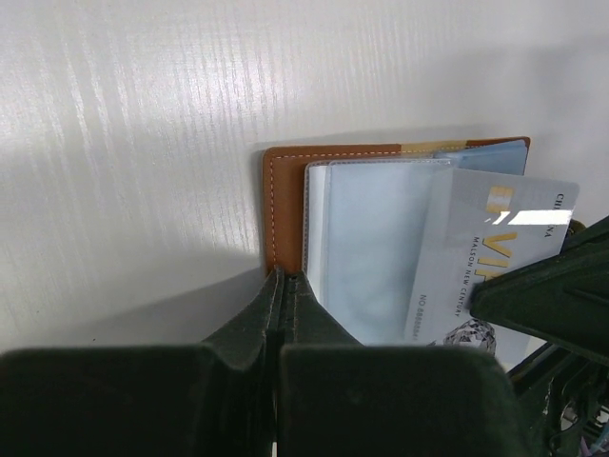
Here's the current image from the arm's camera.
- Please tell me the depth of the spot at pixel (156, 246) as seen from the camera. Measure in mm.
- approximately 126 millimeters
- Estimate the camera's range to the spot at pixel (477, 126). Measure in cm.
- approximately 20.8 centimeters
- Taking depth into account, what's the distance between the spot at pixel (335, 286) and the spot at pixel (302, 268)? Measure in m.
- approximately 0.016 meters
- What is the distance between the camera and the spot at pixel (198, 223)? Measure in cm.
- approximately 13.3 centimeters
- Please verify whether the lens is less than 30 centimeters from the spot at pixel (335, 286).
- yes
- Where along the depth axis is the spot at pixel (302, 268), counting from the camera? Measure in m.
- approximately 0.153 meters
